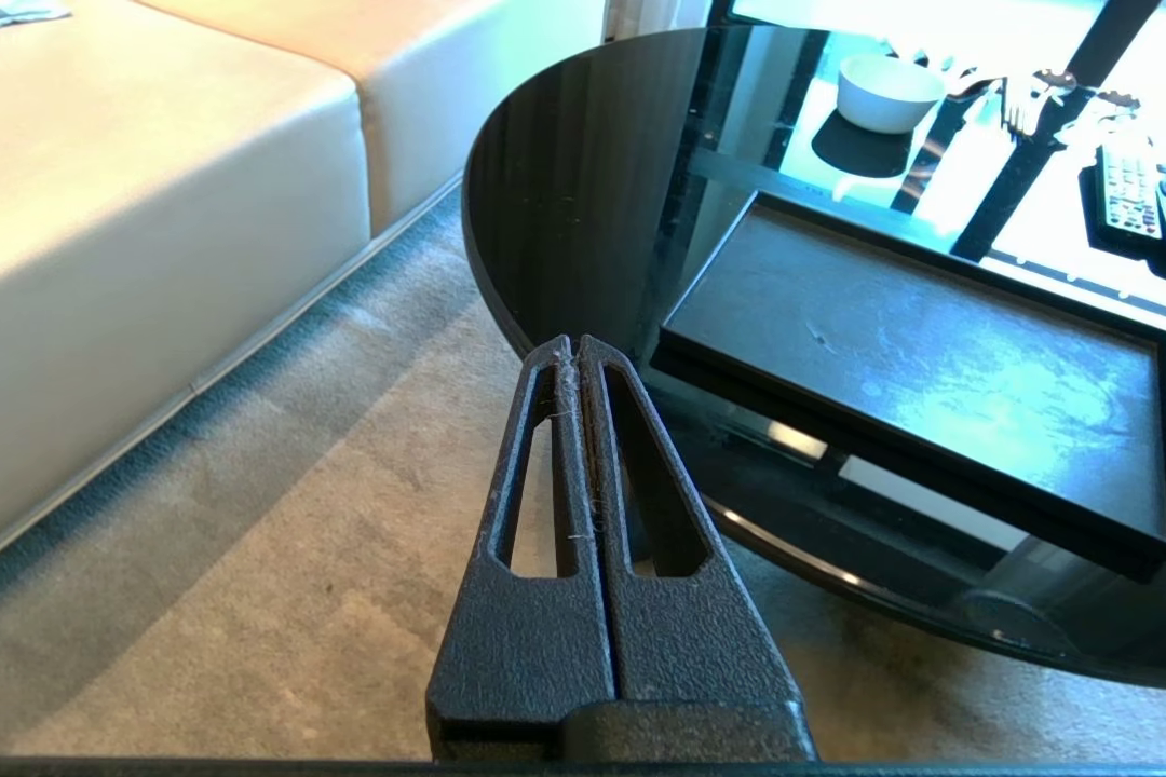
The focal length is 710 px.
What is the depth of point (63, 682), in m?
0.79
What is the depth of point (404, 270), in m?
1.32
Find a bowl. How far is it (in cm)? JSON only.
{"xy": [890, 87], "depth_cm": 85.3}
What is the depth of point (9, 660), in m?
0.81
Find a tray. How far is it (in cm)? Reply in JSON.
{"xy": [972, 379], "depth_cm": 53.3}
